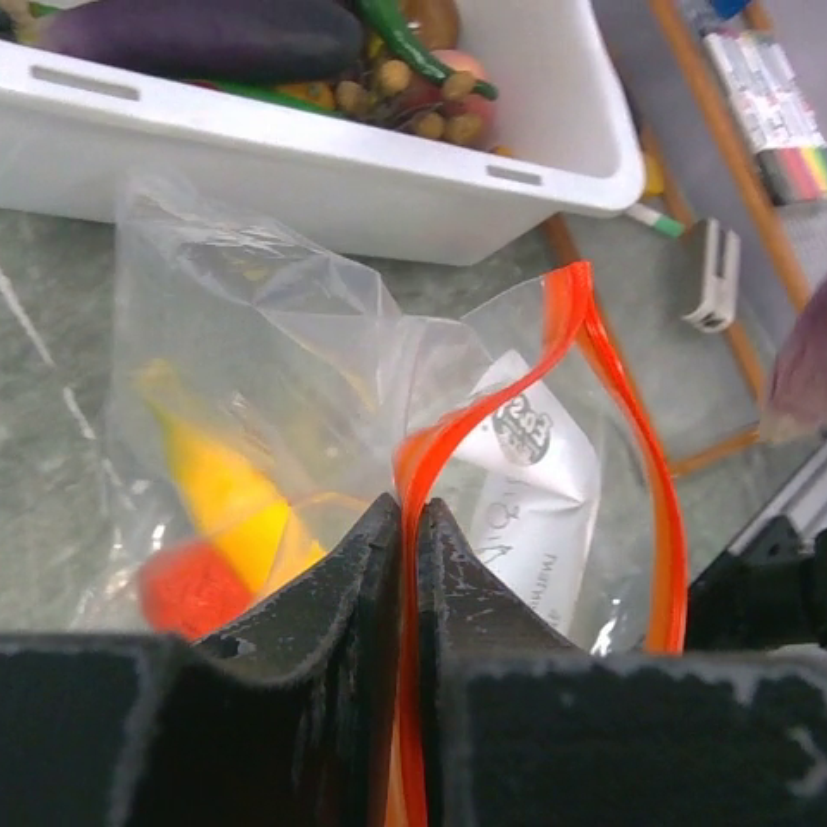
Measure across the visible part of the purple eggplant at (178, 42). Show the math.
Actual span ≈ 17.4 cm
Opposite edges: (37, 42), (362, 42)
Span in pixels = 362 − 37 = 325 px
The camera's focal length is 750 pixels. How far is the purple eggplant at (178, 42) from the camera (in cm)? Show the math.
Distance = focal length × actual span / span in pixels = 750 × 17.4 / 325 = 40.2 cm
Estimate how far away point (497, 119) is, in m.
0.538
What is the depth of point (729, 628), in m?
0.562
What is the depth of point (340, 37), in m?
0.417
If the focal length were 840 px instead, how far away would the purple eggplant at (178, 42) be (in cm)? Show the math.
Distance = focal length × actual span / span in pixels = 840 × 17.4 / 325 = 45.0 cm
